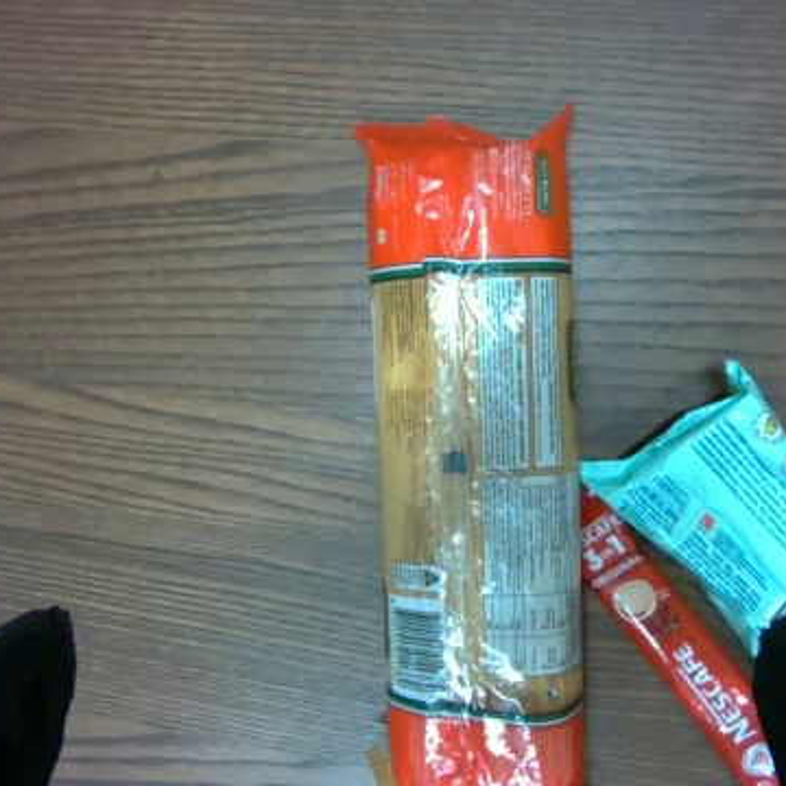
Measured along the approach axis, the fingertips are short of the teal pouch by 165 millimetres.
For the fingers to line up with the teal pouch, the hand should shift 115 millimetres to the right.
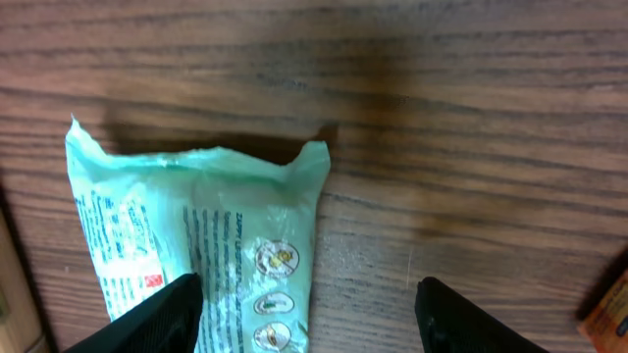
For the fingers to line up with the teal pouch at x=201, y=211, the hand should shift 30 millimetres to the left.
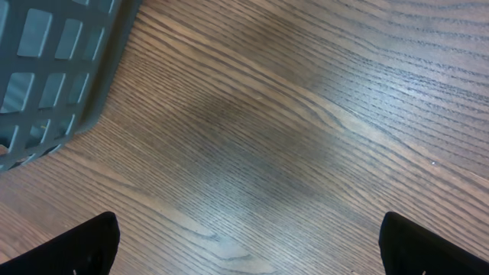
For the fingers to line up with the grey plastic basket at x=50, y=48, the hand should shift 117 millimetres to the left.
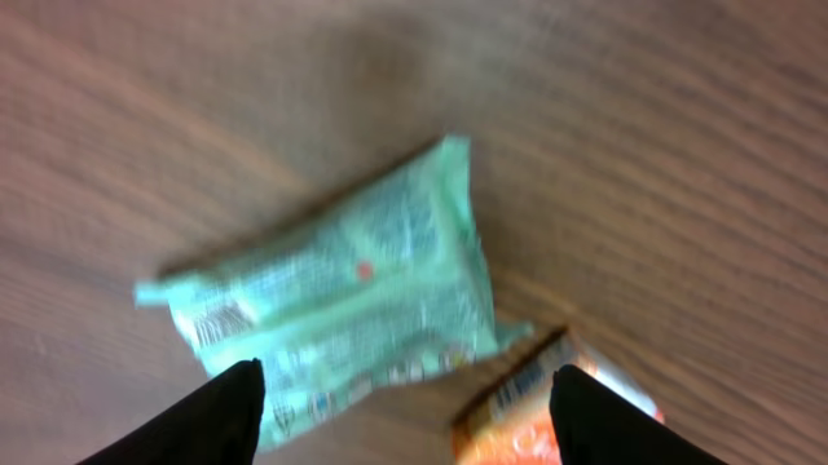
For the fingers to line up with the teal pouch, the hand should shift 22 millimetres to the left.
